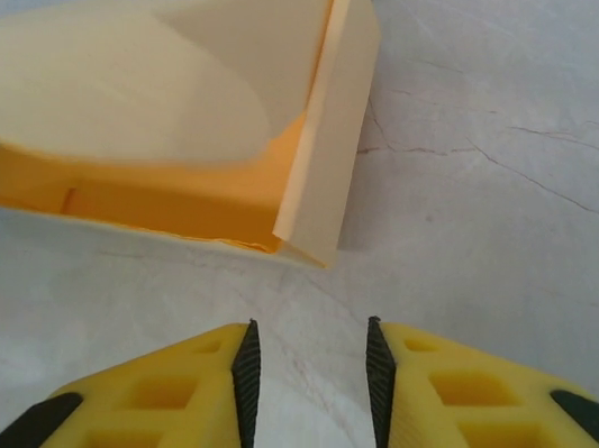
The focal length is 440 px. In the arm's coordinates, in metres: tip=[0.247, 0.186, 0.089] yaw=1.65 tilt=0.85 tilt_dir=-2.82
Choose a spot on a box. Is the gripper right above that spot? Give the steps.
Box: pixel (177, 100)
Going straight down, the gripper lands at: (369, 346)
Error right in the picture ≈ -0.027 m
Error up in the picture ≈ 0.053 m
Picture right, in the arm's axes = (cos(yaw), sin(yaw)) = (cos(1.65), sin(1.65)) = (-0.079, 0.997)
Picture up, in the arm's axes = (-sin(yaw), cos(yaw)) = (-0.997, -0.079)
Move = error right × picture right + error up × picture up = -0.027 × (-0.079, 0.997) + 0.053 × (-0.997, -0.079) = (-0.051, -0.031) m
New position = tip + move = (0.247, 0.186) + (-0.051, -0.031) = (0.196, 0.155) m
Distance to move = √((-0.051)² + (-0.031)²) = 0.060 m
Lined up (within 0.02 m)? 0.060 ≥ 0.02, so no
